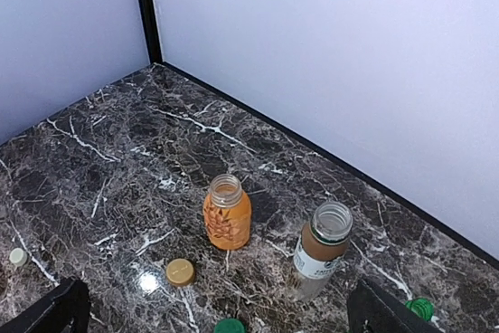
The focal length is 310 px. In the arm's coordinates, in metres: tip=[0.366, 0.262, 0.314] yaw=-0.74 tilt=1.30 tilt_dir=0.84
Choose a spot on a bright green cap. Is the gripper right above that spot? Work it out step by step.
Bright green cap: pixel (229, 331)
Spot straight below the gripper: below the picture
Error right in the picture: about 0.000 m
Error up in the picture: about 0.061 m
Picture right, in the arm's axes = (cos(yaw), sin(yaw)) = (cos(-0.74), sin(-0.74)) = (0.738, -0.674)
Picture up, in the arm's axes = (-sin(yaw), cos(yaw)) = (0.674, 0.738)
Move = error right * picture right + error up * picture up = 0.000 * (0.738, -0.674) + 0.061 * (0.674, 0.738) = (0.041, 0.045) m
Target = tip + move = (0.366, 0.262) + (0.041, 0.045) = (0.407, 0.307) m
Distance to move = sqrt(0.041^2 + 0.045^2) = 0.061 m
Lined up (within 0.02 m)? 0.061 >= 0.02, so no
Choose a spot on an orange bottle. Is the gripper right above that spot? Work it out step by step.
Orange bottle: pixel (226, 204)
Spot straight below the gripper: below the picture
Error right in the picture: about 0.001 m
Error up in the picture: about 0.192 m
Picture right, in the arm's axes = (cos(yaw), sin(yaw)) = (cos(-0.74), sin(-0.74)) = (0.738, -0.674)
Picture up, in the arm's axes = (-sin(yaw), cos(yaw)) = (0.674, 0.738)
Move = error right * picture right + error up * picture up = 0.001 * (0.738, -0.674) + 0.192 * (0.674, 0.738) = (0.130, 0.141) m
Target = tip + move = (0.366, 0.262) + (0.130, 0.141) = (0.496, 0.403) m
Distance to move = sqrt(0.130^2 + 0.141^2) = 0.192 m
Lined up (within 0.02 m)? 0.192 >= 0.02, so no
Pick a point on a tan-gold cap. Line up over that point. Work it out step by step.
Tan-gold cap: pixel (180, 273)
Spot straight below the gripper: below the picture
Error right in the picture: about -0.065 m
Error up in the picture: about 0.144 m
Picture right, in the arm's axes = (cos(yaw), sin(yaw)) = (cos(-0.74), sin(-0.74)) = (0.738, -0.674)
Picture up, in the arm's axes = (-sin(yaw), cos(yaw)) = (0.674, 0.738)
Move = error right * picture right + error up * picture up = -0.065 * (0.738, -0.674) + 0.144 * (0.674, 0.738) = (0.049, 0.150) m
Target = tip + move = (0.366, 0.262) + (0.049, 0.150) = (0.415, 0.412) m
Distance to move = sqrt(0.049^2 + 0.150^2) = 0.158 m
Already lined up (within 0.02 m)? 0.158 >= 0.02, so no
